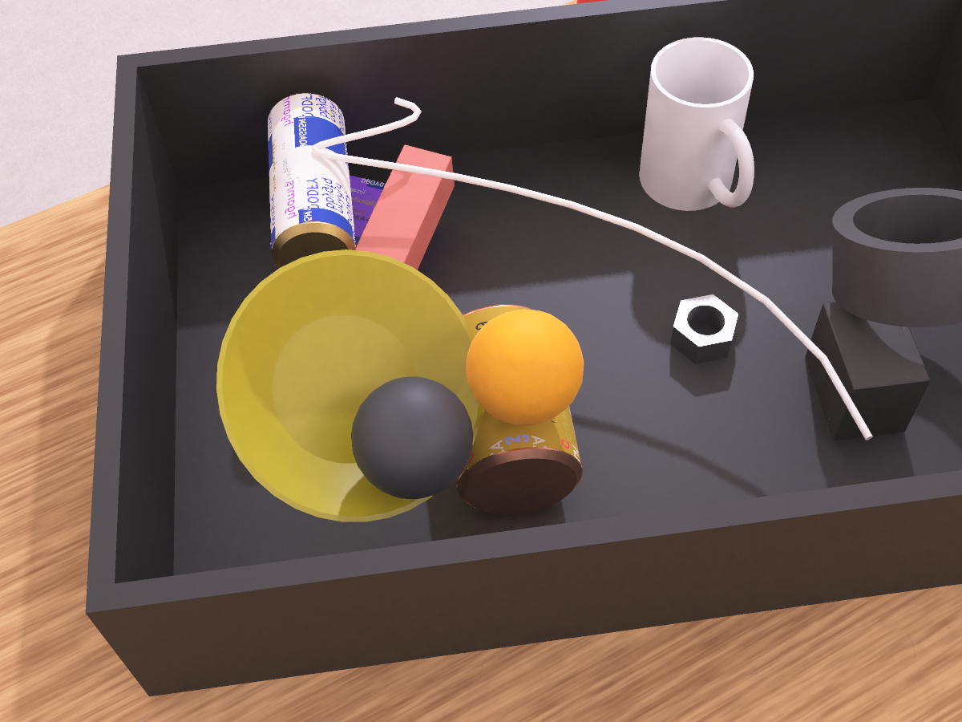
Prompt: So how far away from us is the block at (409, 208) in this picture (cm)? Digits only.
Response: 79.3

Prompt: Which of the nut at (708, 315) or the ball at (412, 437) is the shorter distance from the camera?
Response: ball

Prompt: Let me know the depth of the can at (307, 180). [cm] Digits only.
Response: 76.7

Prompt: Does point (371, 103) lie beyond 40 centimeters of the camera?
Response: Yes

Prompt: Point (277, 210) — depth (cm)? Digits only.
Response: 76.3

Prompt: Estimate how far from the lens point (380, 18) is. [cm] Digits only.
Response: 220.2

